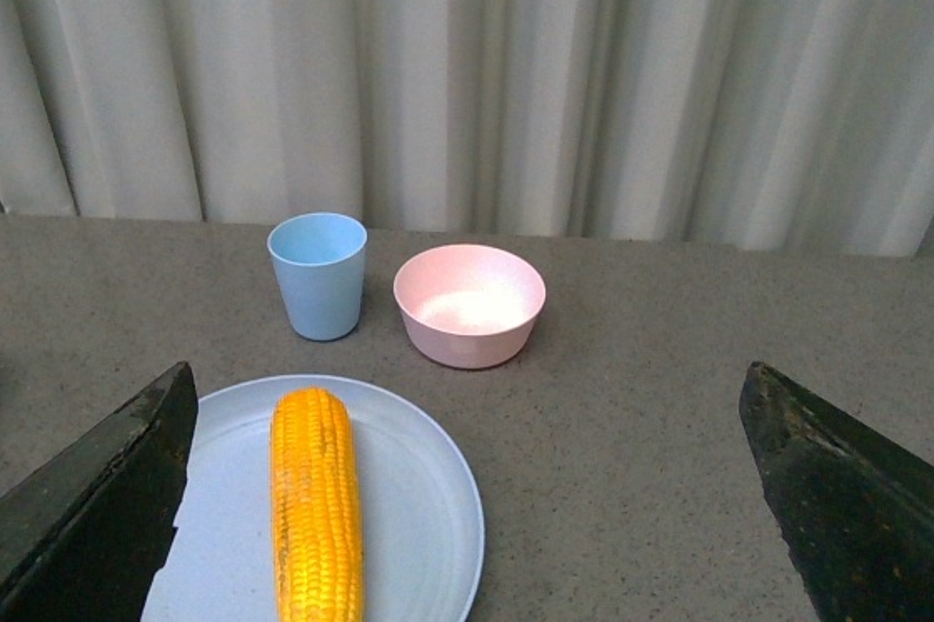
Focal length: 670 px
Question: How far off are the gripper fingertips from the corn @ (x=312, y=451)? Roughly is fine.
Answer: 29 cm.

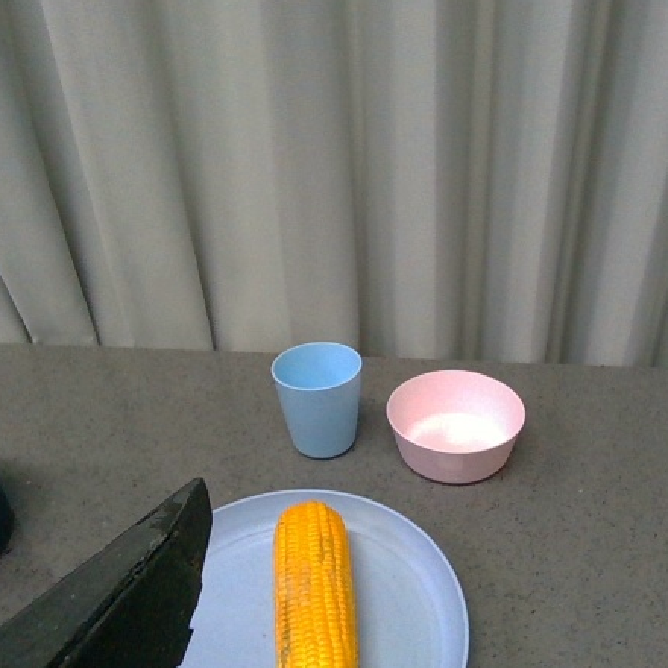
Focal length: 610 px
Question: How far off are the gripper fingertips from the corn? Roughly is fine.
Answer: 27 cm.

